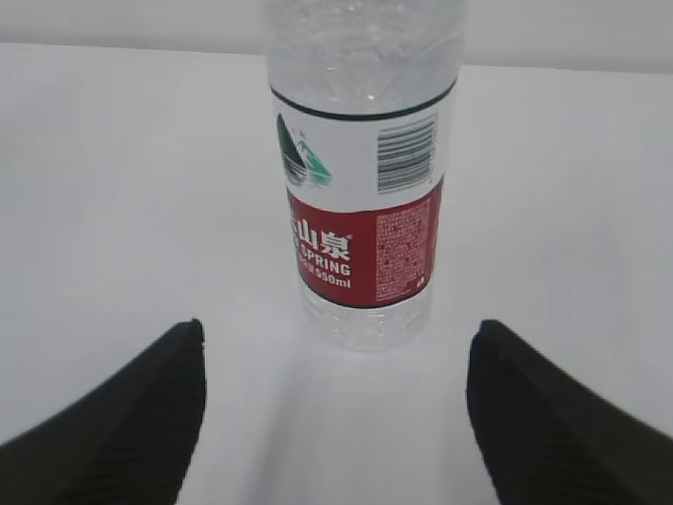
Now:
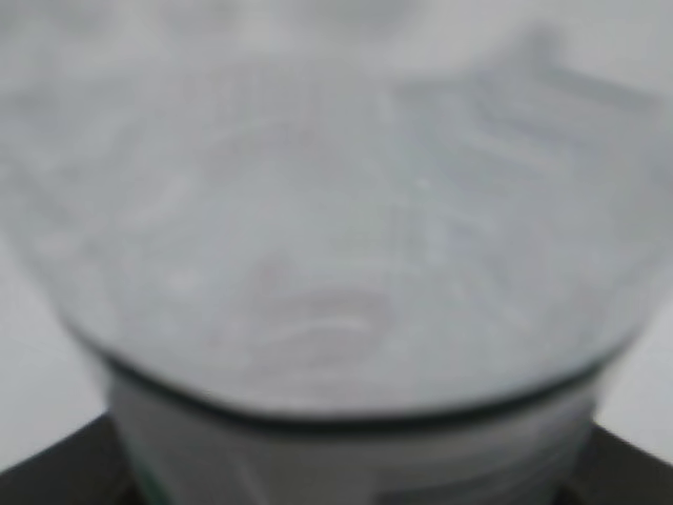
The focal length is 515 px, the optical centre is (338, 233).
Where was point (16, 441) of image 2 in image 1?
[21, 273]
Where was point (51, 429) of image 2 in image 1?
[52, 261]
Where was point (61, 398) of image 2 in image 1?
[55, 238]
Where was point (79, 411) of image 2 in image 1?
[74, 246]
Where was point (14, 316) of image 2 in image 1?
out of view
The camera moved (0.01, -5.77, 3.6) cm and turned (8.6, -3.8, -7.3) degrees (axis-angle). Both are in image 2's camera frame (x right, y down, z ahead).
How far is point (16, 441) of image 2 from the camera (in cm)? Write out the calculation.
Match in image 1: (21, 273)
Lens distortion: small
Without the rotation = (21, 273) rotated by (-8.6, 3.8, 7.3) degrees = (54, 311)
Parallax in y = 311 − 441 = -130 px
Pixels from centre = 311 − 233 = 78 px
Depth = (focal length × move down − pixels from centre × move ahead) ÷ parallax = (515 × (-5.77) − 78 × 3.6) ÷ (-130) = (-2971.55 − 280.8) ÷ (-130) = -3252.35 ÷ (-130) = 25.0 cm
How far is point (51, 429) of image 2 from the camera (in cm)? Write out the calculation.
Match in image 1: (52, 261)
Lens distortion: small
Without the rotation = (52, 261) rotated by (-8.6, 3.8, 7.3) degrees = (85, 303)
Parallax in y = 303 − 429 = -126 px
Pixels from centre = 303 − 233 = 70 px
Depth = (focal length × move down − pixels from centre × move ahead) ÷ parallax = (515 × (-5.77) − 70 × 3.6) ÷ (-126) = (-2971.55 − 252) ÷ (-126) = -3223.55 ÷ (-126) = 25.6 cm
